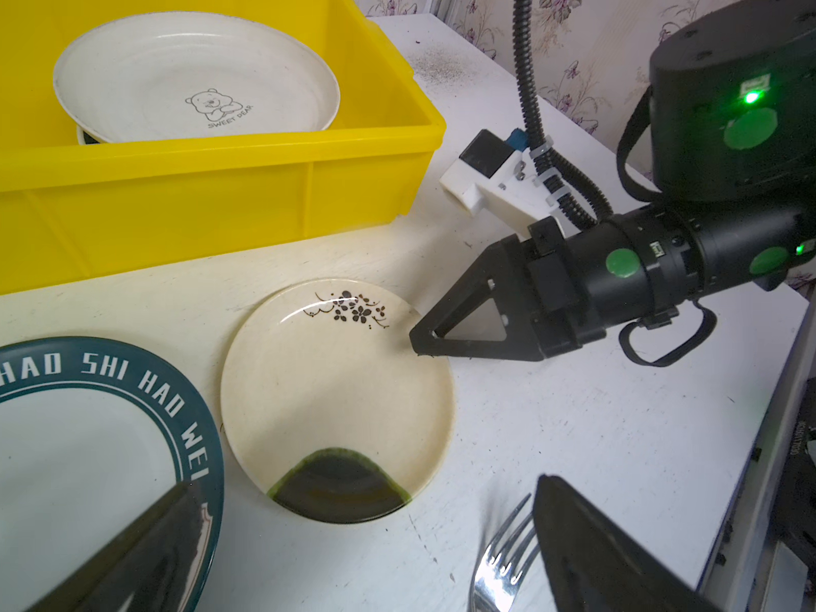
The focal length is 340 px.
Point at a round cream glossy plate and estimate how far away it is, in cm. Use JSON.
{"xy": [338, 391], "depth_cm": 23.5}
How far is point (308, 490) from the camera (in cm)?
19.1
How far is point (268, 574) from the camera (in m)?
0.179
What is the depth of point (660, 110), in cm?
15.2
